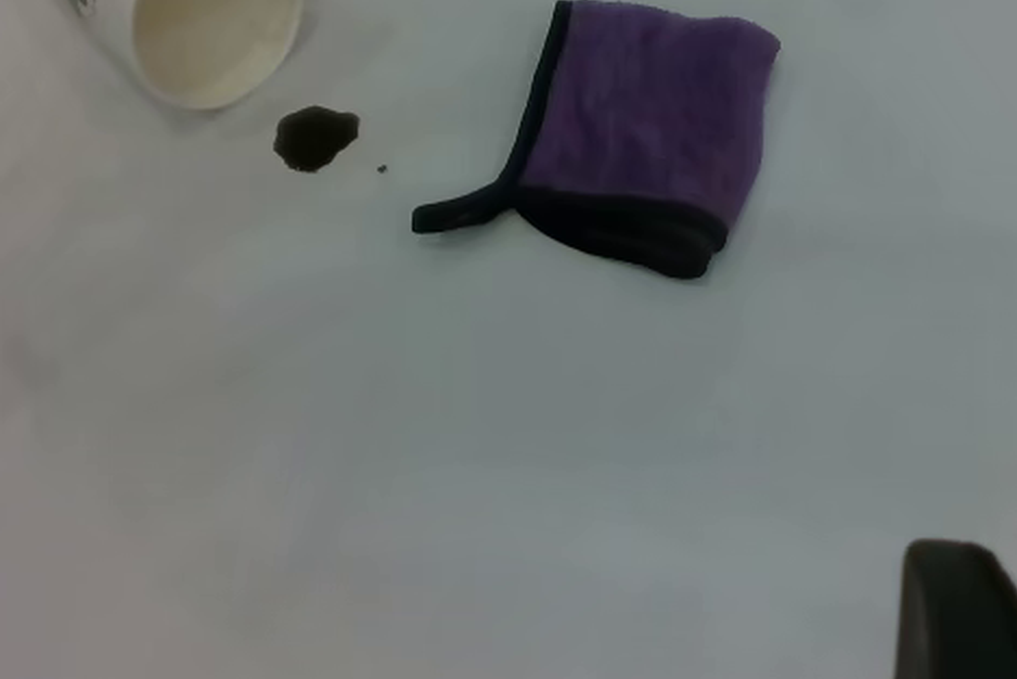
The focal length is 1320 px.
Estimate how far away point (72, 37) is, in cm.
65.4
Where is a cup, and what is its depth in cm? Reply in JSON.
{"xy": [176, 3], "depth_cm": 60.2}
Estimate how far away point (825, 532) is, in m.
0.50
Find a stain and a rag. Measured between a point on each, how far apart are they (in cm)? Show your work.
Stain: at (313, 139), depth ≈ 61.2 cm
Rag: at (645, 135), depth ≈ 57.8 cm
Offset across the image ≈ 15.3 cm
Depth offset = 61.2 − 57.8 = 3.4 cm
Total distance = √(offset across the image² + depth offset²) = √(15.3² + 3.4²) = 15.7 cm
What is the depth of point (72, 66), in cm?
64.3
